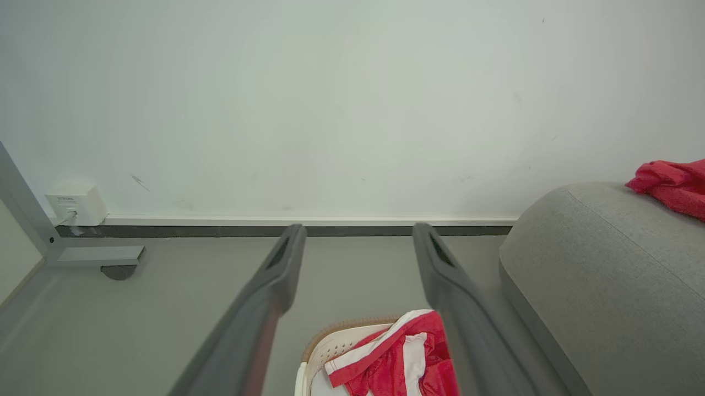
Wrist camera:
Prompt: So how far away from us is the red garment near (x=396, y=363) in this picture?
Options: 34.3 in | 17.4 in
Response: 17.4 in

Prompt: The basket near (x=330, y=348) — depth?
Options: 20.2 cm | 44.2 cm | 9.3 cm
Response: 44.2 cm

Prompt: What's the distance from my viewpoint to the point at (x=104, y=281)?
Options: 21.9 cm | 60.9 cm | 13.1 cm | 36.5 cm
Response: 60.9 cm

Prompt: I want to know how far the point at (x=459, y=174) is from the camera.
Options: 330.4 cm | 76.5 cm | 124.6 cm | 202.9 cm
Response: 76.5 cm

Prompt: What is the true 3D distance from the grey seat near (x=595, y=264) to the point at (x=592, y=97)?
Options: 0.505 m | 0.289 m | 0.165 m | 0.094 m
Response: 0.505 m

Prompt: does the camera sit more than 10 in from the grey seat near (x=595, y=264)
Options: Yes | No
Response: Yes

